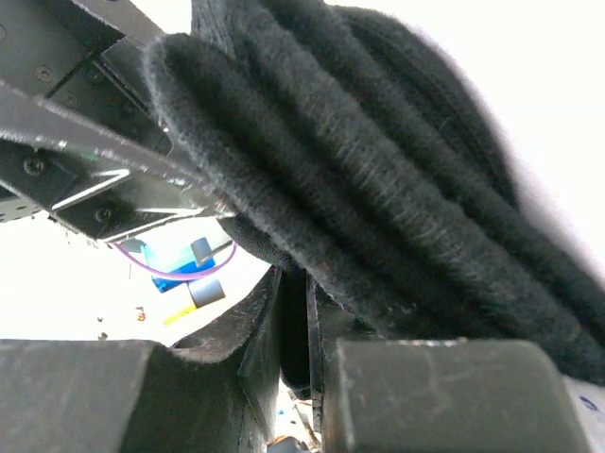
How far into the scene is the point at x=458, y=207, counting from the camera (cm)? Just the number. 5.6
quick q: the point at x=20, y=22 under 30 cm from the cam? Yes.
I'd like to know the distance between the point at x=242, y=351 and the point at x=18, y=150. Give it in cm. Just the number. 12.7
